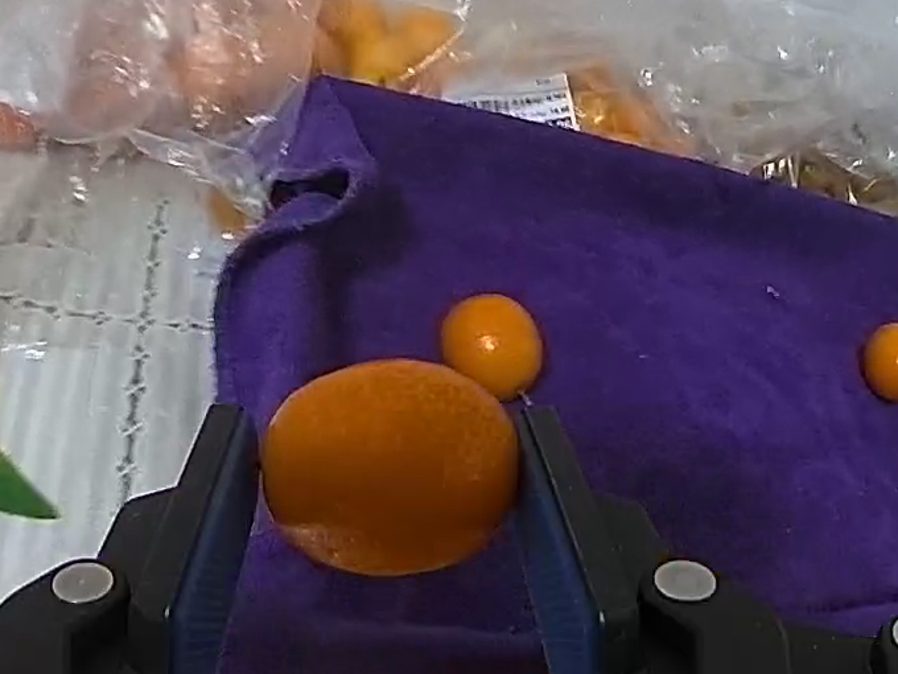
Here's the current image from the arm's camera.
Prompt: Is the orange tangerine too wide to fit between gripper fingers that open to 5.8 cm? Write 1 for yes and 0 for no.
Response: 0

Prompt: Taking the purple towel at (655, 257) as the fixed target, in which direction, right or left, must the orange tangerine travel within the frame?
Response: Right.

Prompt: Seen from the camera, does the orange tangerine have to move closer or farther to get over to the purple towel at (655, 257)?
Response: Farther.

Prompt: To place the orange tangerine at the purple towel at (655, 257), would a person move it down or up in the picture?
Response: Up.

